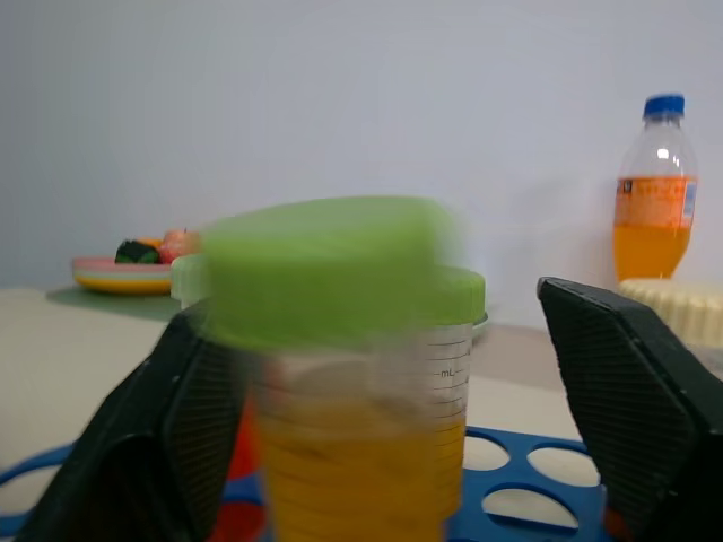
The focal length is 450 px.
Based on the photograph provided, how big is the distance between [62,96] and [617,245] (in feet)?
3.043

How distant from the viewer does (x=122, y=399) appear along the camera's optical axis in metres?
0.061

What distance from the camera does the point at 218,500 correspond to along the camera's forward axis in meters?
0.071

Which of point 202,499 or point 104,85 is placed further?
point 104,85

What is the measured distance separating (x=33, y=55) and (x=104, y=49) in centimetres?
16.8

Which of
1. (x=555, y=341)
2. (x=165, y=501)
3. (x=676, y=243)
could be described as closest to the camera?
(x=165, y=501)

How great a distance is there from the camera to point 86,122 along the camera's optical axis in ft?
2.628

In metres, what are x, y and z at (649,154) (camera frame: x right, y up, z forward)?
(0.264, 0.105, 0.398)

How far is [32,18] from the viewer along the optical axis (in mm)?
822

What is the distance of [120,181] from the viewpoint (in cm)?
78.7

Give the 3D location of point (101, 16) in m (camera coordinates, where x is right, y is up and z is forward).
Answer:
(-0.446, 0.446, 0.777)

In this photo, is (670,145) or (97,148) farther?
(97,148)

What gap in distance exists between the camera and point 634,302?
7.5cm

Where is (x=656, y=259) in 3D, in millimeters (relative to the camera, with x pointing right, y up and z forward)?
(265, 10, 390)

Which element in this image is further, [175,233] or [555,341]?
[175,233]

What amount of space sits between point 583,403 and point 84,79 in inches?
37.96

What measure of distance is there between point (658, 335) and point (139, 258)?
2.240ft

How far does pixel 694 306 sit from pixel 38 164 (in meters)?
1.029

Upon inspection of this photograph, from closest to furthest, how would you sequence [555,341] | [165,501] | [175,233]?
1. [165,501]
2. [555,341]
3. [175,233]

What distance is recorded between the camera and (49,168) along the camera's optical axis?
2.748ft

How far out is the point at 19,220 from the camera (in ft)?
2.876

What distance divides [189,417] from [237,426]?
0.067 feet

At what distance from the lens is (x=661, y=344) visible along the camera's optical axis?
2.54 inches
